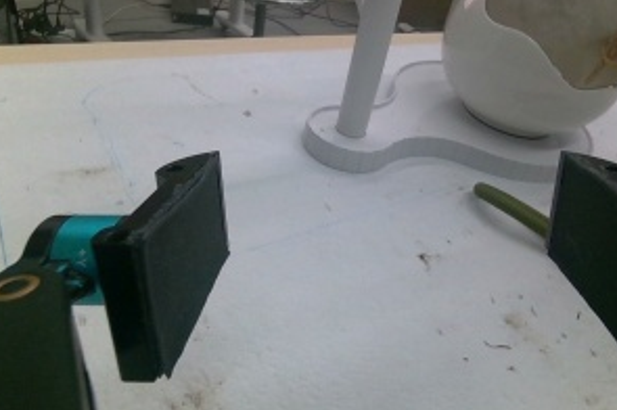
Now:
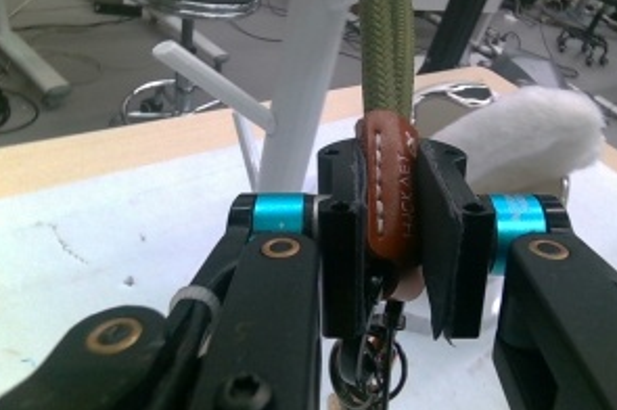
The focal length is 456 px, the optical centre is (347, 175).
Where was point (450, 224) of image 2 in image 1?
on the gripper
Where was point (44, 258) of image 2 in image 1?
[182, 92]
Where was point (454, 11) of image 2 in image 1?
hidden
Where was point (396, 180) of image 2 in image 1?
moved
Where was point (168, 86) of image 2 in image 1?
hidden
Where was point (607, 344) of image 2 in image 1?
on the gripper
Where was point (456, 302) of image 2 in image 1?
on the gripper
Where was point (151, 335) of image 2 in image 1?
on the gripper
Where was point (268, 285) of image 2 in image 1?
on the gripper
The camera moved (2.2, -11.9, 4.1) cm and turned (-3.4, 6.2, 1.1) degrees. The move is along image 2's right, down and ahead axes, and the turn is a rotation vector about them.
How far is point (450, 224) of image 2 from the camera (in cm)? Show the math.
Match in image 1: it moves with the camera, so can't triangulate
Depth: about 7.9 cm
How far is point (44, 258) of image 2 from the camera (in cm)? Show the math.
Match in image 1: (182, 92)
Lens distortion: small
Corrected for the turn = (182, 92) rotated by (3.4, -6.2, -1.1) degrees = (119, 63)
Parallax in y = 63 - 258 = -195 px
Pixels from centre = 63 - 175 = -112 px
Depth = (focal length * move down - pixels from centre * move ahead) / parallax = (456 * (-11.9) - (-112) * 4.1) / (-195) = (-5426.4 - (-459.2)) / (-195) = -4967.2 / (-195) = 25.5 cm
